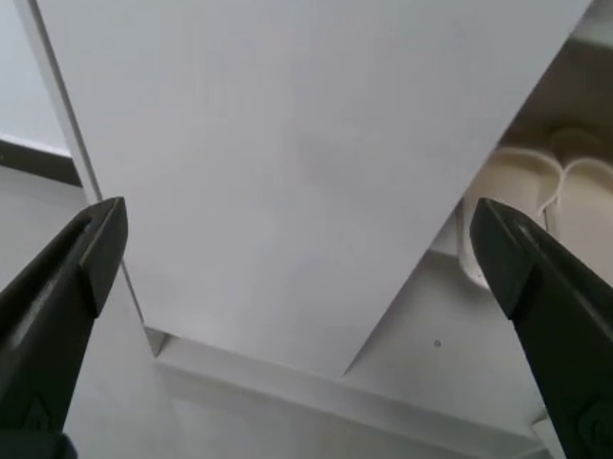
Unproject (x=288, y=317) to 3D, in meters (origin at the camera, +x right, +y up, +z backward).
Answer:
(-0.021, -0.095, -0.498)

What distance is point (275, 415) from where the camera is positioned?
71.8cm

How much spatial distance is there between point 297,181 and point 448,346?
0.429 m

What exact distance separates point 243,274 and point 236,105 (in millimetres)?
202

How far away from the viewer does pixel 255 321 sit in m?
0.521

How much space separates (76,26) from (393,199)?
226 millimetres

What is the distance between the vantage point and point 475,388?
628 millimetres

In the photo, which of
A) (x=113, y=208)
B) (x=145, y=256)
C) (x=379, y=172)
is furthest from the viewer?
(x=145, y=256)

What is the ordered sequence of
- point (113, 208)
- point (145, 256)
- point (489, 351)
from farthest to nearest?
point (489, 351)
point (145, 256)
point (113, 208)

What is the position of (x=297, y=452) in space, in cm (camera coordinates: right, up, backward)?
(-1.4, -33.9, -69.6)

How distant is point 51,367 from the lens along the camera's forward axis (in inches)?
3.28

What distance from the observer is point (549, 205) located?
0.502 metres

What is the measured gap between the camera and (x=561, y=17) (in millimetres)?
216

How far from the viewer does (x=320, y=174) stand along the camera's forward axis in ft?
1.045

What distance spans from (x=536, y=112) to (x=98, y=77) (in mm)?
505

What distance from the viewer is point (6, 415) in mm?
67

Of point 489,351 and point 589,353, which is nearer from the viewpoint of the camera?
point 589,353

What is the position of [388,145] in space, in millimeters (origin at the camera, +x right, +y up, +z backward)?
(49, 51, -289)

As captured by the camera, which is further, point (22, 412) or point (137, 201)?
point (137, 201)

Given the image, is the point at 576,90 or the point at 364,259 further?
the point at 576,90

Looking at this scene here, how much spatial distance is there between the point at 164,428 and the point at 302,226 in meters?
0.487

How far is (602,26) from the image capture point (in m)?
0.279

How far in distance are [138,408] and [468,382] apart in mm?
483
